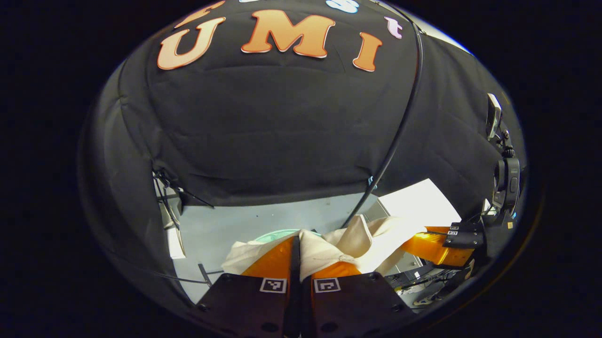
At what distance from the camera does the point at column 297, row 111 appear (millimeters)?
657 mm from the camera.

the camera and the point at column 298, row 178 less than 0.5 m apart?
No

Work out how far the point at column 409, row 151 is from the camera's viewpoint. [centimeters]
Maybe 77.1 cm.

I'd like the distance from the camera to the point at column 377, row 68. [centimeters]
Estimated at 49.5 cm.

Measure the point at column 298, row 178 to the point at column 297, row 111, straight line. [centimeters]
It's about 51.2 cm.

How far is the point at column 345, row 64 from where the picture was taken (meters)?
Depth: 0.484 m.

